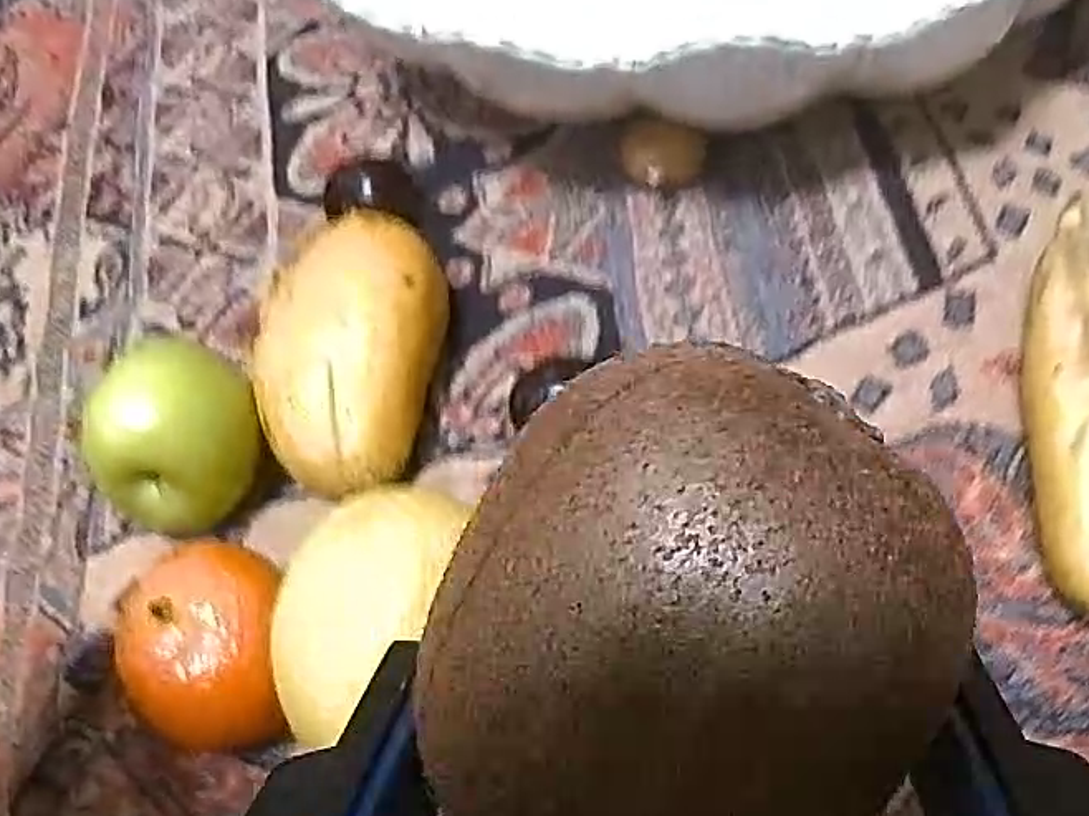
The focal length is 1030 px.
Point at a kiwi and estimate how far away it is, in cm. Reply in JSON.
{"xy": [704, 613], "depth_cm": 8.1}
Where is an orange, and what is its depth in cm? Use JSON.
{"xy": [187, 636], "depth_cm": 19.6}
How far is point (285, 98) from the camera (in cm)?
33.4
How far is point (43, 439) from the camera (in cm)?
27.0
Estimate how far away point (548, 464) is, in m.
0.091
